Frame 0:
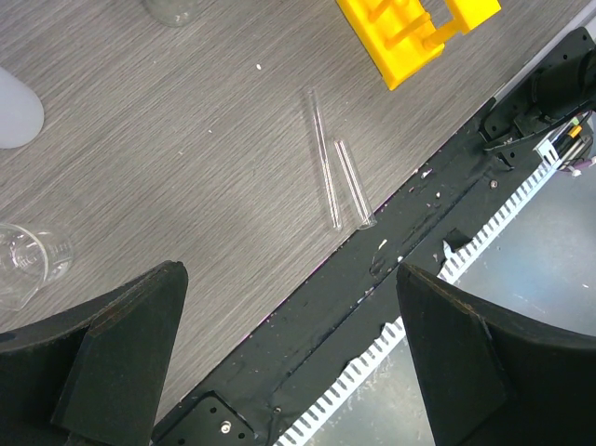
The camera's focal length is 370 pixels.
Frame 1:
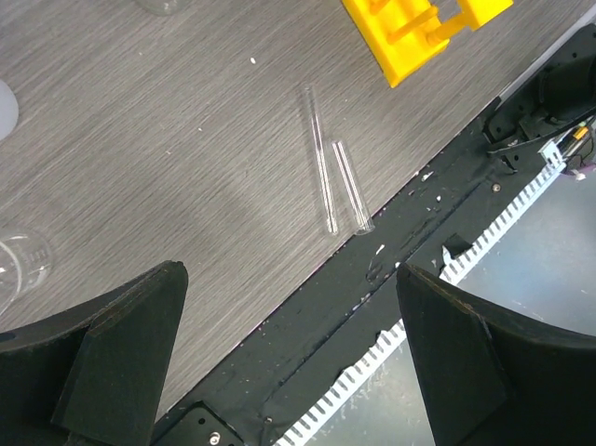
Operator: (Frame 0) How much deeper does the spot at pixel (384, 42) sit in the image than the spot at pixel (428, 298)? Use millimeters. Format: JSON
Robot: {"result_mm": 256}
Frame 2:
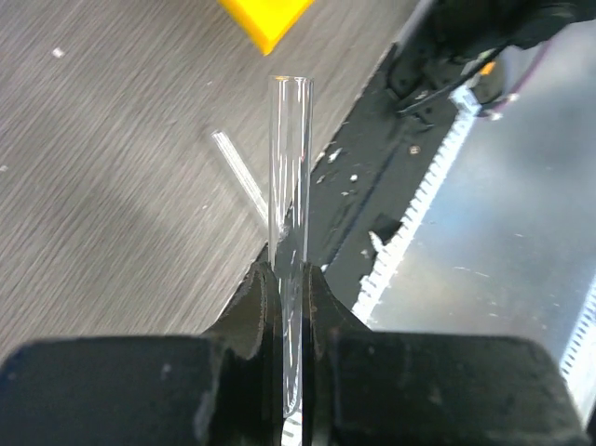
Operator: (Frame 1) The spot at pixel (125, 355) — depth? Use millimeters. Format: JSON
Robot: {"result_mm": 97}
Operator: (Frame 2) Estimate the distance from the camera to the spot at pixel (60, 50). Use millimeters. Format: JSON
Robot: {"result_mm": 231}
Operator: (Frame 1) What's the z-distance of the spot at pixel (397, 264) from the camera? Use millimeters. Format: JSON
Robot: {"result_mm": 390}
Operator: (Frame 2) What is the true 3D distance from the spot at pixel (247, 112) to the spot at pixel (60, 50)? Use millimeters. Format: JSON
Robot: {"result_mm": 128}
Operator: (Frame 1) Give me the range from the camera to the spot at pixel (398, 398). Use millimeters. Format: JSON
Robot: {"result_mm": 400}
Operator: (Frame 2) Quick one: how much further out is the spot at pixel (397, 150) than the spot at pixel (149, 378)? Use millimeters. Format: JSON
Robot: {"result_mm": 322}
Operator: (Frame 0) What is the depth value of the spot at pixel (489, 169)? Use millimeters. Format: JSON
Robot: {"result_mm": 429}
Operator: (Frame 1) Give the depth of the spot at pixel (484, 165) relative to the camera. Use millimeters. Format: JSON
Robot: {"result_mm": 411}
